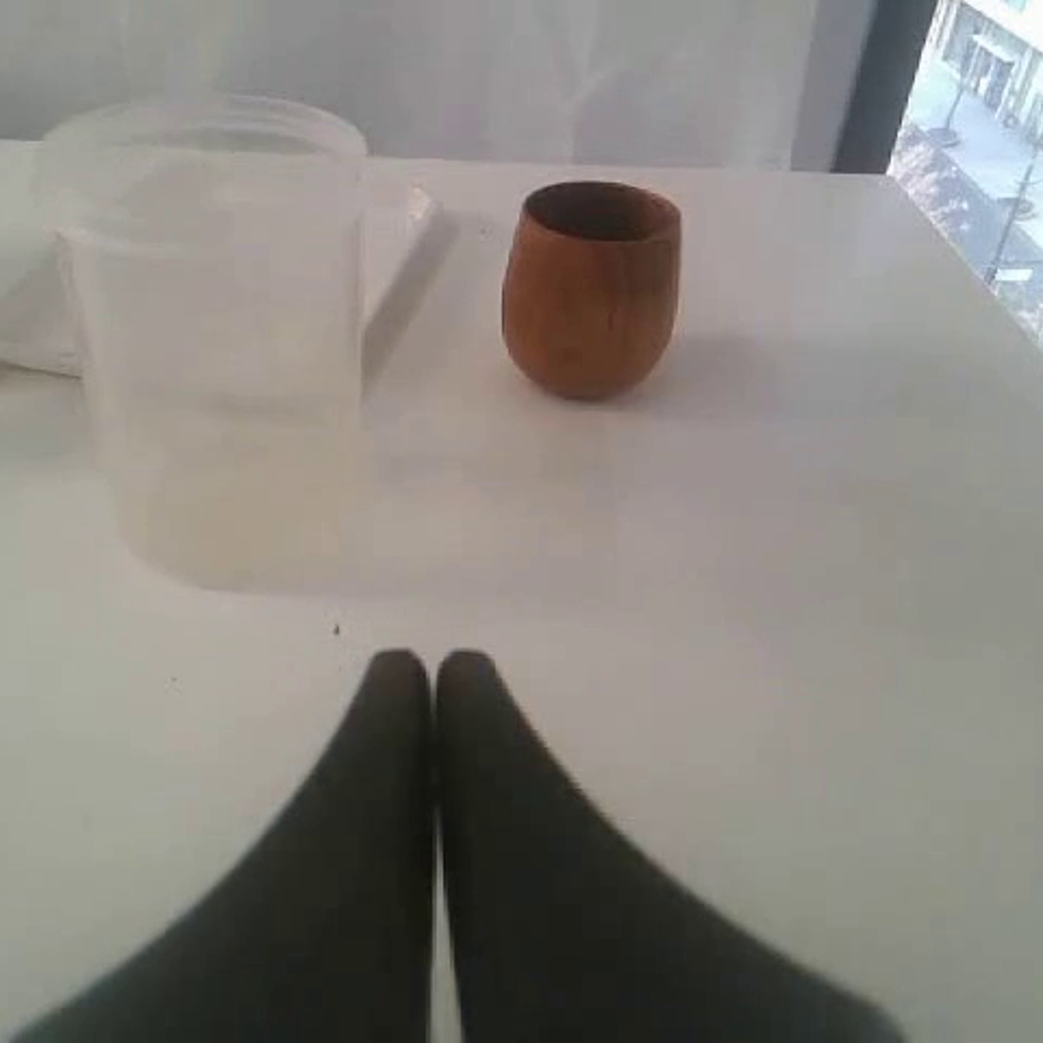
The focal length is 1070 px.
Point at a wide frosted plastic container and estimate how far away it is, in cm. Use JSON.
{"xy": [203, 216], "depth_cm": 31.0}
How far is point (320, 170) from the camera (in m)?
0.330
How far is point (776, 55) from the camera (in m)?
0.719
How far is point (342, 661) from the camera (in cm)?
34.5
